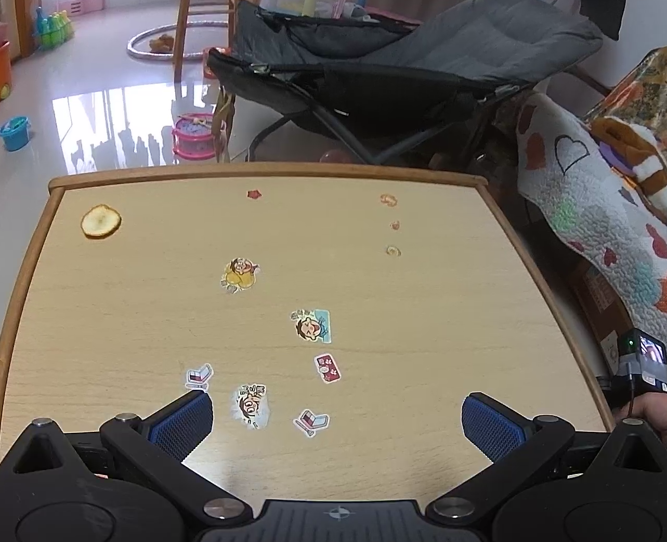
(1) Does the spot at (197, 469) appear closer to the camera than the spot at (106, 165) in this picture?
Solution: Yes.
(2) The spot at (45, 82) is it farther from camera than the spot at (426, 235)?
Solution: Yes.
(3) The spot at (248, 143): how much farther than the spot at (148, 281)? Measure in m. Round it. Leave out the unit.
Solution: 1.1
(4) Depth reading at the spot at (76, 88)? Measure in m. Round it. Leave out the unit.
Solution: 1.6
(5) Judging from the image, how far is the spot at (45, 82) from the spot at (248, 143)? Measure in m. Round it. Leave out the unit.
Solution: 1.6
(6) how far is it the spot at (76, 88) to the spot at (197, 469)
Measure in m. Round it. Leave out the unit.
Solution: 2.2
